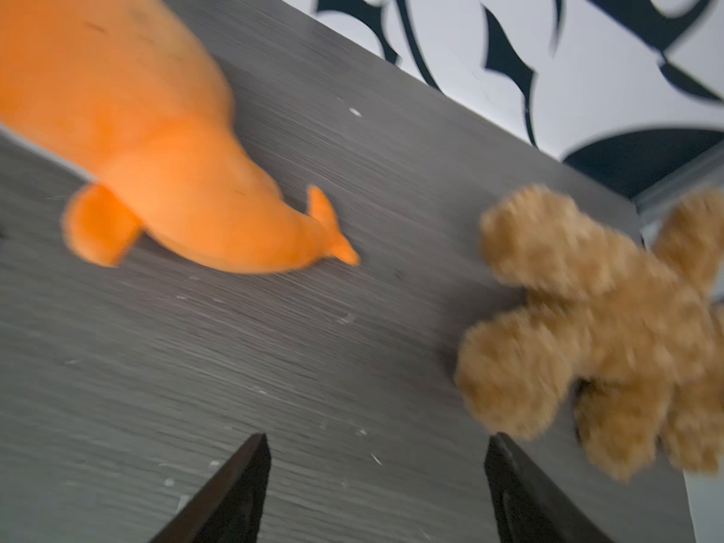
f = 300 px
**Question:** In gripper-forward terms, how far away is the brown teddy bear seen at [694, 376] from the tips?
a) 10.6 cm
b) 16.3 cm
c) 6.9 cm
**Answer:** a

**Question:** Measure how far the orange whale plush seen at [97, 78] is from the gripper's fingertips.
a) 32.2 cm
b) 50.8 cm
c) 80.0 cm
d) 20.5 cm
**Answer:** d

**Question:** Tell me the sideways distance I'd have to cover to line up with the brown teddy bear seen at [694, 376].
a) right: 22.5 cm
b) left: 22.5 cm
**Answer:** a

